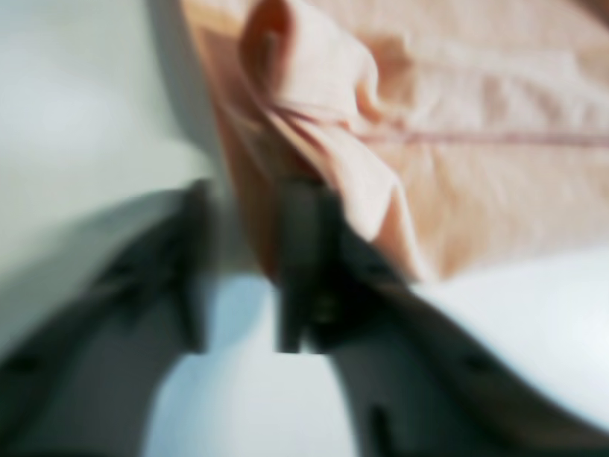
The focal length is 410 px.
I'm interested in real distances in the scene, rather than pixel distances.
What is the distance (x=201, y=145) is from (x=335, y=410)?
91 millimetres

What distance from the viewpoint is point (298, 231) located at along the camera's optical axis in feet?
0.30

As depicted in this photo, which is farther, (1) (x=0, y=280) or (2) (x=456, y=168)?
(2) (x=456, y=168)

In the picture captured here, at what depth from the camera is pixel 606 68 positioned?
156 mm

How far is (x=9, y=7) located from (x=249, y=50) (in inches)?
2.67

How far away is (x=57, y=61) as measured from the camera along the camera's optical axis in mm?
106

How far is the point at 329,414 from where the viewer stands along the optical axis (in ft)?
0.42

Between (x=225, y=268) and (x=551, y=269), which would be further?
(x=551, y=269)

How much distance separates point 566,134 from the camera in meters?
0.15

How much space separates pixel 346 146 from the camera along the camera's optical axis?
0.12m

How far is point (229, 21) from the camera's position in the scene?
0.398 ft

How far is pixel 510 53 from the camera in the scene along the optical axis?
0.481ft

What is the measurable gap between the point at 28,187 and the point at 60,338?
0.208ft

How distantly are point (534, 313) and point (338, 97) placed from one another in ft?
0.35

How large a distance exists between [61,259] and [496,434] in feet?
0.35

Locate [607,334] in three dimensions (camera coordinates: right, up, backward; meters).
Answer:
(0.113, -0.040, -0.166)

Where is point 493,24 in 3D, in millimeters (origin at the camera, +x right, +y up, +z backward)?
(68, 74, -156)

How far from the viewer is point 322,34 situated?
0.11m

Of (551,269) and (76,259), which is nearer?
(76,259)

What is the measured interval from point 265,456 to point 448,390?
0.272ft

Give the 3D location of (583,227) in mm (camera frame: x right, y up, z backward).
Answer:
(95, 0, -152)
